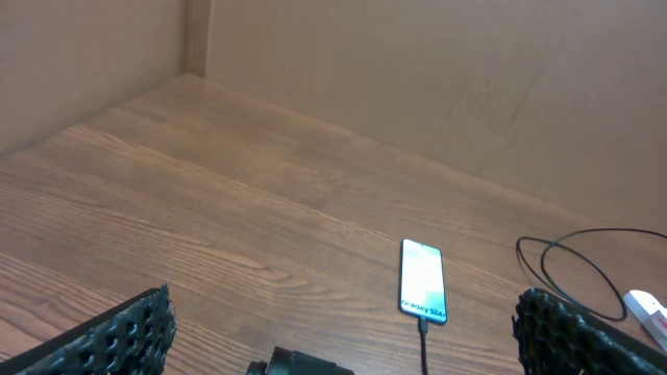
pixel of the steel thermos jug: not in view
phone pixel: (423, 280)
